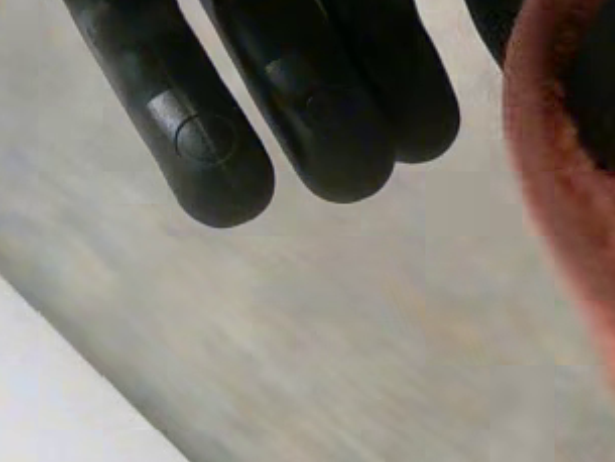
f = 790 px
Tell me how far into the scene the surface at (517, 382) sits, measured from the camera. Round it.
approximately 0.58 m
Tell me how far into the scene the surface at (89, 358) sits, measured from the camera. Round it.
approximately 0.78 m
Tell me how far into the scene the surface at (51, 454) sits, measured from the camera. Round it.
approximately 0.65 m
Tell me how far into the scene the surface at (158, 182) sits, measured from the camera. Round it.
approximately 0.78 m
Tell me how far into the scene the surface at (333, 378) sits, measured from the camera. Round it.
approximately 0.65 m
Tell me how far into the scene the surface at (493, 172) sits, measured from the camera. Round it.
approximately 0.62 m
